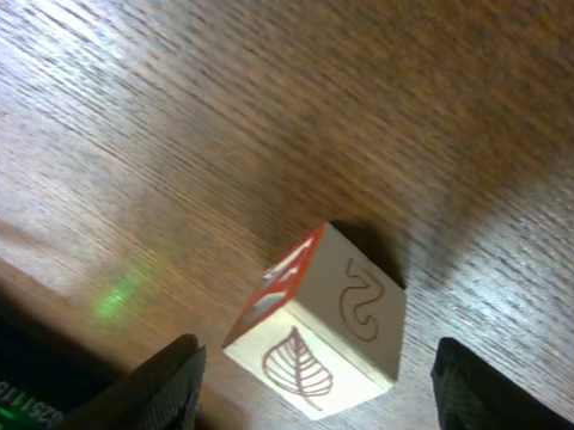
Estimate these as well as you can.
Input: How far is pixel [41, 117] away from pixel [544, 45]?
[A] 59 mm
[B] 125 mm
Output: B
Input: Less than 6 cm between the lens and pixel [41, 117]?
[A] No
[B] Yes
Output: A
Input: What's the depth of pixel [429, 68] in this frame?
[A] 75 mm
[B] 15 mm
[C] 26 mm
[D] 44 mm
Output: A
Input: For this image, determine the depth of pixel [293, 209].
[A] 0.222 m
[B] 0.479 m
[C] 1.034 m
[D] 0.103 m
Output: D
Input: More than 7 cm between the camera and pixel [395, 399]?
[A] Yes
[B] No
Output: A
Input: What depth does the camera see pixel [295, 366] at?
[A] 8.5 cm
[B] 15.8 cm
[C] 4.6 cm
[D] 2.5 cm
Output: A
